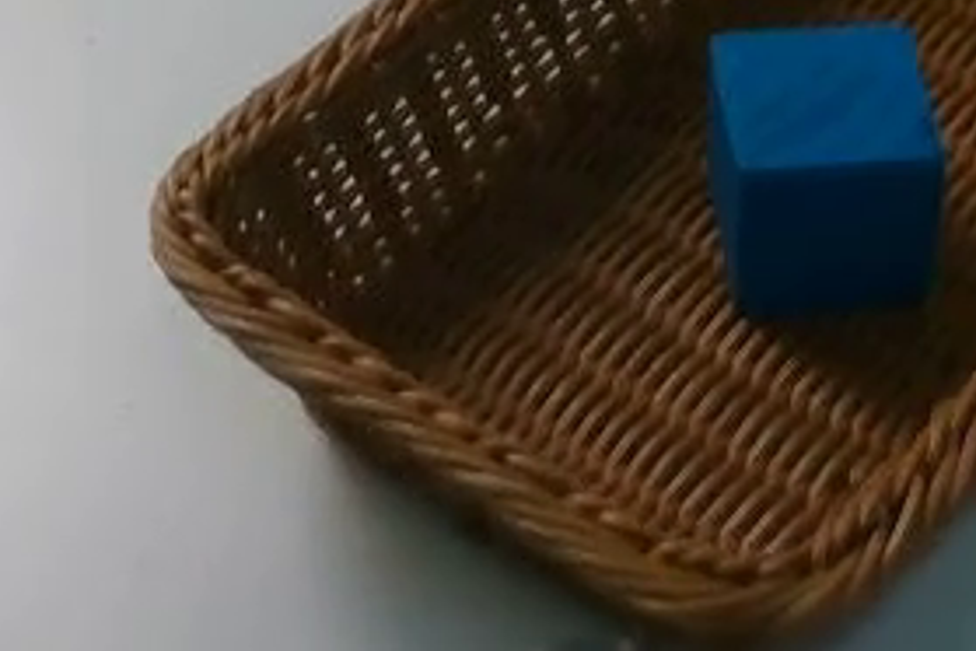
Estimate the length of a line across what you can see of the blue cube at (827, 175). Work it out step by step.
Physical span ≈ 6.7 cm
Opposite edges: (818, 30), (836, 310)
Apparent span = √((836 − 818)² + (310 − 30)²) = 281 px
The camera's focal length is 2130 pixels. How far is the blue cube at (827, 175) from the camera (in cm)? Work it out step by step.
Distance from the camera = focal length × physical span ÷ apparent span = 2130 × 6.7 ÷ 281 = 50.8 cm
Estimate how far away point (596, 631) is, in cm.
47.0
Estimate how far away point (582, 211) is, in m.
0.544
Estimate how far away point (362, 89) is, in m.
0.509
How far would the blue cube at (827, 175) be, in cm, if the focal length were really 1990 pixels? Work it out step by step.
Distance from the camera = focal length × physical span ÷ apparent span = 1990 × 6.7 ÷ 281 = 47.4 cm
